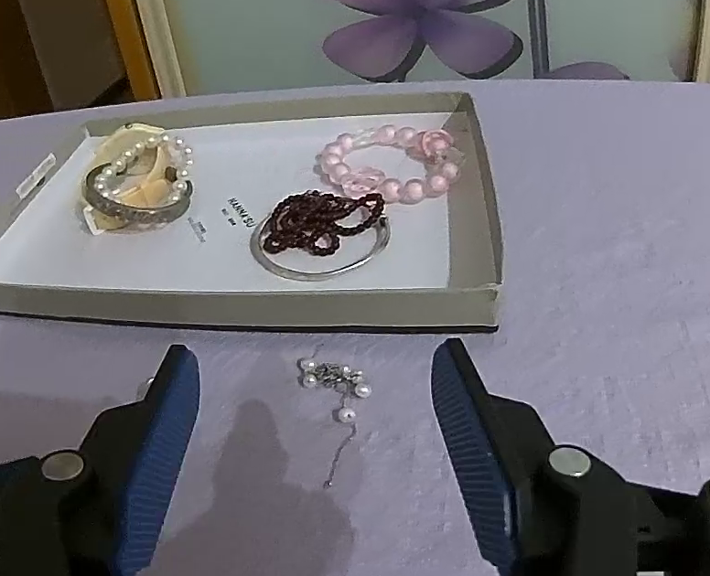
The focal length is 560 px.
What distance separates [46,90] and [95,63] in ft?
1.770

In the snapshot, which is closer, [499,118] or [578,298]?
[578,298]

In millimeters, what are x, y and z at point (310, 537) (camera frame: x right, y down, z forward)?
(-14, 87, 181)

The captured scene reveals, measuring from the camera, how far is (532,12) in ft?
2.225

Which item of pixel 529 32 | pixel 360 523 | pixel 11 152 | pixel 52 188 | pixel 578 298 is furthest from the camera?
pixel 529 32

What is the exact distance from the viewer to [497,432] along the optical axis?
0.298 ft

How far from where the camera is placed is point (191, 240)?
309 millimetres

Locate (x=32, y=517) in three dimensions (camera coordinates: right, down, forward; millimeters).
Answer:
(-43, 33, 64)

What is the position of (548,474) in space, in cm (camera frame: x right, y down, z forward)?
(2.9, 2.9, 7.9)

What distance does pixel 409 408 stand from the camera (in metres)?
0.218

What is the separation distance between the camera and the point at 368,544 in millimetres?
178

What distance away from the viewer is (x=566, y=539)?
6.9 centimetres

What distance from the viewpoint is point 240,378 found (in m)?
0.237

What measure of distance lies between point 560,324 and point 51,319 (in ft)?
0.833

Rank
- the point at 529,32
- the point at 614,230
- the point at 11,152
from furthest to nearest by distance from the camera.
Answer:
the point at 529,32, the point at 11,152, the point at 614,230

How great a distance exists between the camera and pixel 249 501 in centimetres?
19.3

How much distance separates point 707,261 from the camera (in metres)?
0.253

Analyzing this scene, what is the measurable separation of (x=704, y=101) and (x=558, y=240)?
0.238 metres

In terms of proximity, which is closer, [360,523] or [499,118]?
[360,523]

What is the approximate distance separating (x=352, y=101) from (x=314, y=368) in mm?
210

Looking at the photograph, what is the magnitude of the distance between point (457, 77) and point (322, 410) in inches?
26.10

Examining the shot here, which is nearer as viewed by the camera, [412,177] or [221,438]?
[221,438]

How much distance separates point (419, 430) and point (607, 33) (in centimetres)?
70.6
